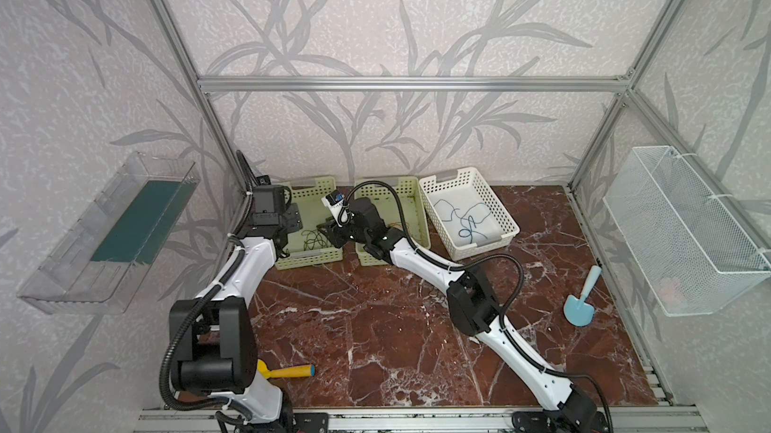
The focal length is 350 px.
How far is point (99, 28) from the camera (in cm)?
67.4
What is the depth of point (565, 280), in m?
1.00
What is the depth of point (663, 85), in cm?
88.1
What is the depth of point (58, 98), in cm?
58.9
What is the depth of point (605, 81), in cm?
96.6
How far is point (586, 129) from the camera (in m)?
1.11
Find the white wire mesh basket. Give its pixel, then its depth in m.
(693, 252), 0.641 m
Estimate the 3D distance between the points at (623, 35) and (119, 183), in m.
1.23
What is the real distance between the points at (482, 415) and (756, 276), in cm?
58.2
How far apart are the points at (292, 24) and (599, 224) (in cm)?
110.9
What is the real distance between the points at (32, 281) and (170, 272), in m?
0.35
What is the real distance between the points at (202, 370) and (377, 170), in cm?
88.3
